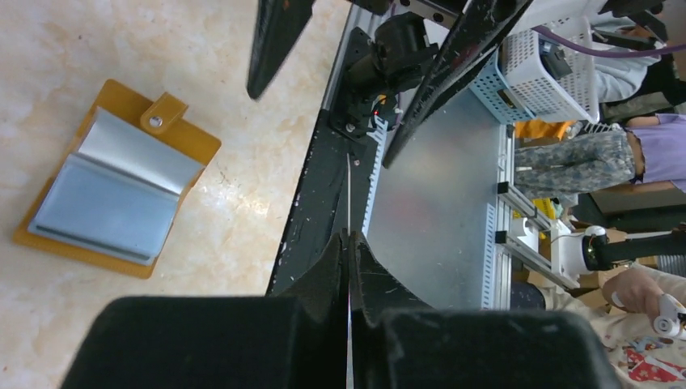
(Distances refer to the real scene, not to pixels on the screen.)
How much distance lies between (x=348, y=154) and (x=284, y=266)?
0.631ft

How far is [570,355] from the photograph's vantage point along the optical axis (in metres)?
0.030

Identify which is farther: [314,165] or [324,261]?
[314,165]

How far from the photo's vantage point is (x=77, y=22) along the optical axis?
321mm

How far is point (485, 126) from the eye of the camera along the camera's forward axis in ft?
2.799

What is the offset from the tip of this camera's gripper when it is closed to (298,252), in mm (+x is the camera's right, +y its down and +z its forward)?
(-64, 53, 290)

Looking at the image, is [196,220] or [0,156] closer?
[0,156]

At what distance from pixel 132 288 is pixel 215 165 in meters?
0.146

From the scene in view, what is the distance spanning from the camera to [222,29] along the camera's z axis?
42.0cm

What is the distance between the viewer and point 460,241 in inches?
27.42

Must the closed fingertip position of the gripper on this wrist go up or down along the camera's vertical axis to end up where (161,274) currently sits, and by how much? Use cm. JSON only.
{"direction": "down", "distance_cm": 5.7}

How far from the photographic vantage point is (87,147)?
11.69 inches

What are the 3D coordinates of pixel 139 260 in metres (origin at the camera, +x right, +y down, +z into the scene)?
(-0.189, 0.060, 0.314)

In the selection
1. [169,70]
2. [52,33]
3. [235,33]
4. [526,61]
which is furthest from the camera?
[526,61]

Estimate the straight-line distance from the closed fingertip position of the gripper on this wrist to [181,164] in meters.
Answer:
0.246

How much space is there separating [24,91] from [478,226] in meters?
0.736

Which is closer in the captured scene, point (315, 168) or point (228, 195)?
point (228, 195)

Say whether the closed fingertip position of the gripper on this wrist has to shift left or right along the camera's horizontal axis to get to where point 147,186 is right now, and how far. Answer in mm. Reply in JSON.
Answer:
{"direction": "left", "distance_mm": 188}

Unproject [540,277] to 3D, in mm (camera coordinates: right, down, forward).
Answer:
(554, 239, 1002)

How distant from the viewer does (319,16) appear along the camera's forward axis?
0.537 meters

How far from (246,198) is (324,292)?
343mm

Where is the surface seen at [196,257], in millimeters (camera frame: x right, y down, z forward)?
(-157, 64, 358)

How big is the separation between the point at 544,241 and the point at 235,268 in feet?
2.956

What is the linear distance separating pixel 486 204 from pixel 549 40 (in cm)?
40.3

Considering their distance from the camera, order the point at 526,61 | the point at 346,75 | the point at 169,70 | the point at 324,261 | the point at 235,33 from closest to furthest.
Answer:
1. the point at 324,261
2. the point at 169,70
3. the point at 235,33
4. the point at 346,75
5. the point at 526,61

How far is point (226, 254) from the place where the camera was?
379 mm

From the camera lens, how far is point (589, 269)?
0.909m
